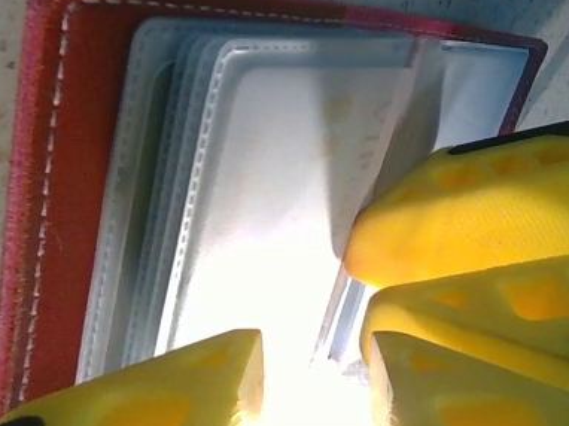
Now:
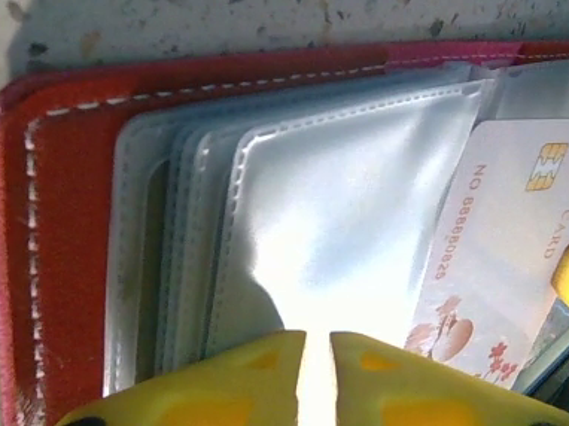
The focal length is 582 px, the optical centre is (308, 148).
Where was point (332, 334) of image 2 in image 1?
moved
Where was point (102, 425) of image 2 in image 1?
on the gripper
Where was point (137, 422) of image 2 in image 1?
on the gripper
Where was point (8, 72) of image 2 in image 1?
out of view
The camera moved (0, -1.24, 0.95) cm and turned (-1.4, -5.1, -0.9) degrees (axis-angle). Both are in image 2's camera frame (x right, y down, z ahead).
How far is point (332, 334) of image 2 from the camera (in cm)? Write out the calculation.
Same point in image 1: it moved, so can't triangulate
Depth ≈ 8.6 cm
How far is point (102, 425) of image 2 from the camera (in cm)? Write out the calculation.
Same point in image 1: it moves with the camera, so can't triangulate
Depth ≈ 6.2 cm
